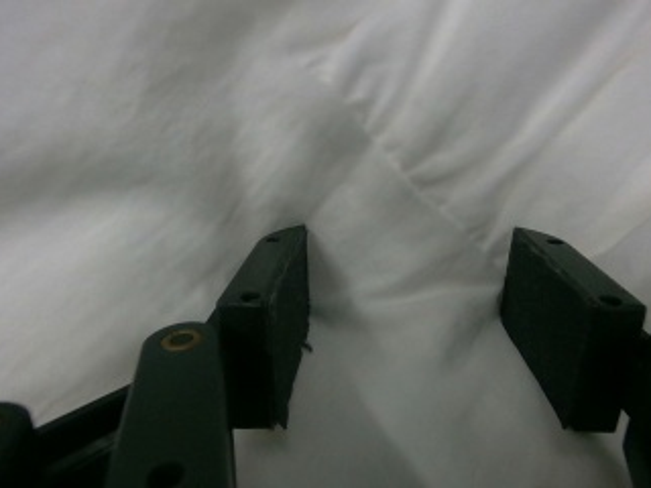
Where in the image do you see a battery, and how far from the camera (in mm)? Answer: No battery in this image
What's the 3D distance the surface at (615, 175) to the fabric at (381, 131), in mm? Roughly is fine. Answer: 77
